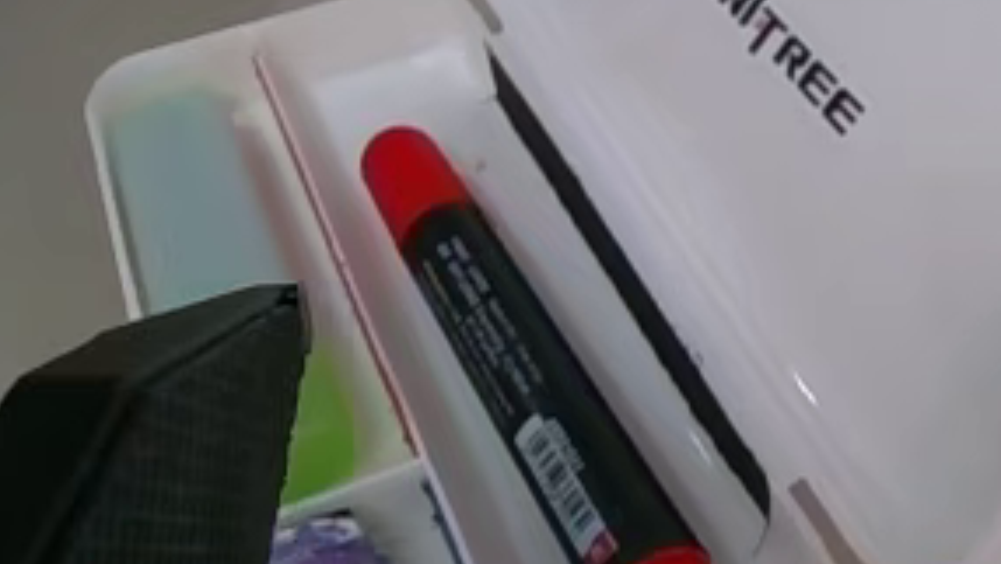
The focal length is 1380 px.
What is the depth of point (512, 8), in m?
0.298
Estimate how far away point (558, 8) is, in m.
0.287
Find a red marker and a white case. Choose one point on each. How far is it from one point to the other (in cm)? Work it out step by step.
Red marker: pixel (631, 548), depth ≈ 20.0 cm
White case: pixel (925, 278), depth ≈ 19.6 cm
Offset in the image plane ≈ 5.7 cm
Depth offset = 20.0 - 19.6 = 0.4 cm
Total distance = √(offset in the image plane² + depth offset²) = √(5.7² + 0.4²) = 5.7 cm
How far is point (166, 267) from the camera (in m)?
0.261
